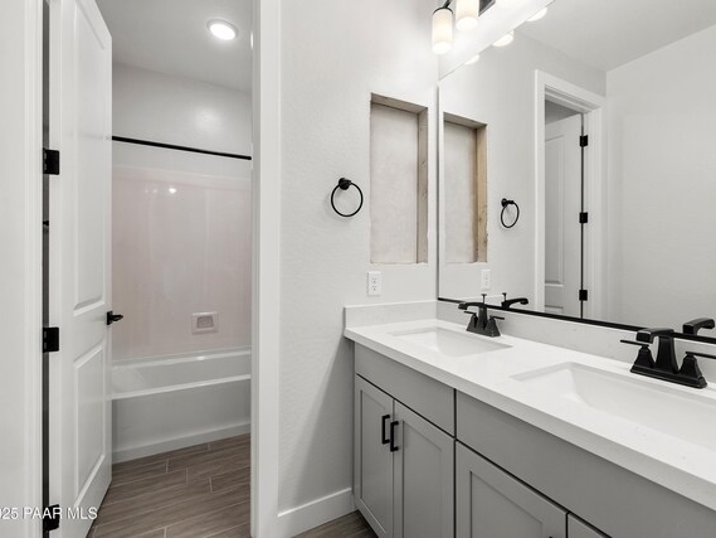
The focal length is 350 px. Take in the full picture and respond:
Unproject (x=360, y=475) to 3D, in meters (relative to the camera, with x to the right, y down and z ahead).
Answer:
(0.01, 0.89, 1.50)

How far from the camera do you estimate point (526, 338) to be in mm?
1345

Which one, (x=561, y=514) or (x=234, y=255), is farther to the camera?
(x=234, y=255)

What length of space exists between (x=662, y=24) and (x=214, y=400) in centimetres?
282

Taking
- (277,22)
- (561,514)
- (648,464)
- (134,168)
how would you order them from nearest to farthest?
(648,464)
(561,514)
(277,22)
(134,168)

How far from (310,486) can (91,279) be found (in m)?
1.29

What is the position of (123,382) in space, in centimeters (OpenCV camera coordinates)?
(-160, 78, 246)

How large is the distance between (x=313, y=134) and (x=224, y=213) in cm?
167

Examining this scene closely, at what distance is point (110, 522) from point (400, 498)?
53.2 inches

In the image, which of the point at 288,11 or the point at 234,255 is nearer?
the point at 288,11

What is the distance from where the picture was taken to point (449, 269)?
5.70 ft

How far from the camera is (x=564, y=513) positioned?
0.67m

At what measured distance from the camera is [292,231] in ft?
4.79

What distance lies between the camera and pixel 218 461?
2.09m

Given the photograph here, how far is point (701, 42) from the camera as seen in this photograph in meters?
0.88

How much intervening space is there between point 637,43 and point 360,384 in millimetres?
1533

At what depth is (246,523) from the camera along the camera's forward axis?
156 centimetres

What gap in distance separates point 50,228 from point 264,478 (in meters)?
1.20

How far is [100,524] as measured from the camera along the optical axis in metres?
1.58

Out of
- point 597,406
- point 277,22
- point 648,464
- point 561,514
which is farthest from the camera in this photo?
point 277,22

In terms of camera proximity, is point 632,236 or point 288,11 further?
point 288,11

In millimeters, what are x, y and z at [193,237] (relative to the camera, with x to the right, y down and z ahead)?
(-1284, -248, 2784)

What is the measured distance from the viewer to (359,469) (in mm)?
1509
